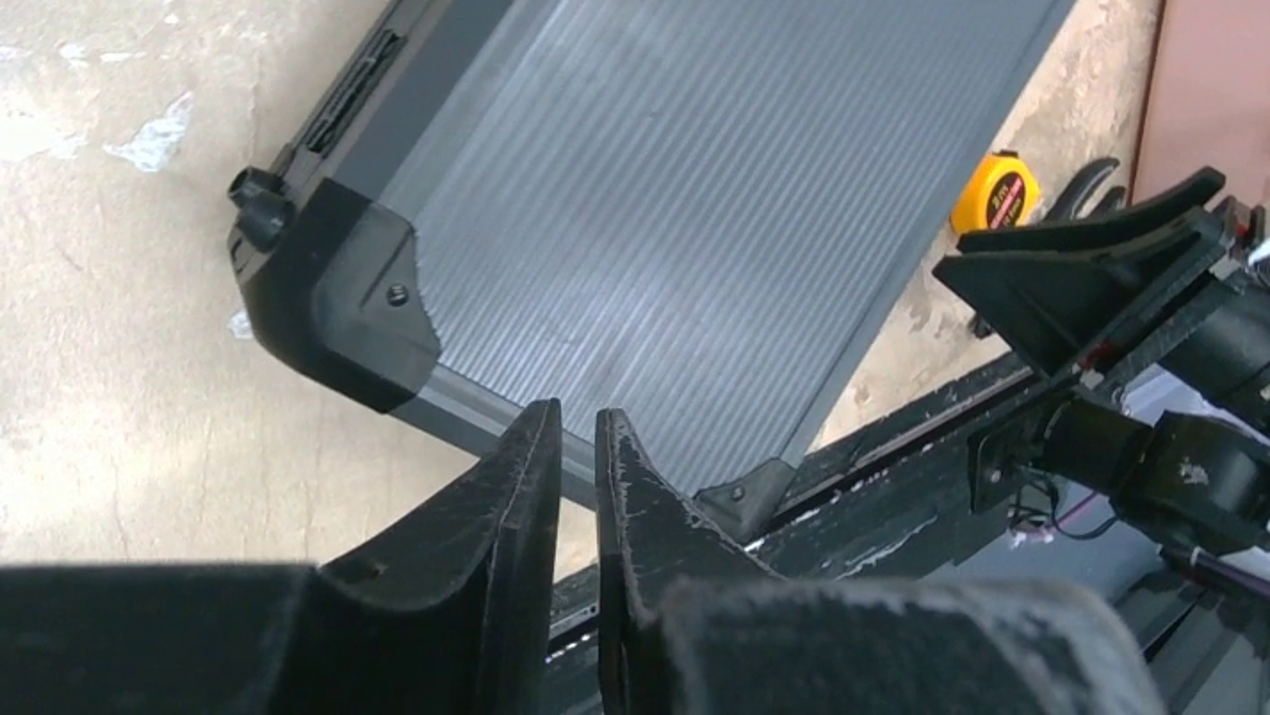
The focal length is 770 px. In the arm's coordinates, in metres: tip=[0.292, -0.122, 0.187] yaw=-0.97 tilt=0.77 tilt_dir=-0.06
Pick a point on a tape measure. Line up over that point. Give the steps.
Tape measure: at (1003, 189)
Where the gripper would land: (445, 317)
Error right in the picture ≈ 0.383 m
Error up in the picture ≈ 0.003 m
Picture right, in the arm's axes = (cos(yaw), sin(yaw)) = (cos(-0.97), sin(-0.97)) = (0.565, -0.825)
Picture up, in the arm's axes = (-sin(yaw), cos(yaw)) = (0.825, 0.565)
Move = error right × picture right + error up × picture up = 0.383 × (0.565, -0.825) + 0.003 × (0.825, 0.565) = (0.219, -0.314) m
Target = tip + move = (0.292, -0.122) + (0.219, -0.314) = (0.511, -0.436) m
Distance to move = √(0.219² + (-0.314)²) = 0.383 m
Lined up already (within 0.02 m)? 0.383 ≥ 0.02, so no
